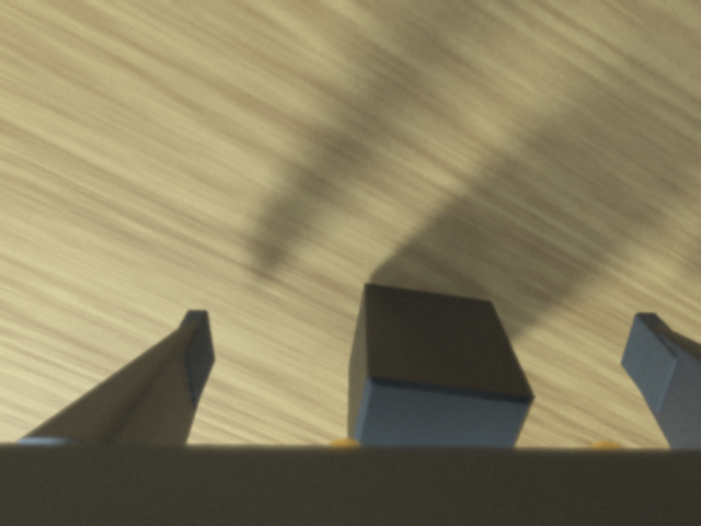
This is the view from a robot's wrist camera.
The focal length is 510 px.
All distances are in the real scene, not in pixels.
The estimated distance from point (283, 310) to point (675, 148) is 104 millimetres.
distance from point (230, 379) to the block seen at (433, 373) is roughly 71 millimetres
Between the block seen at (433, 373) and point (152, 196), the one that comes first in depth is the block seen at (433, 373).
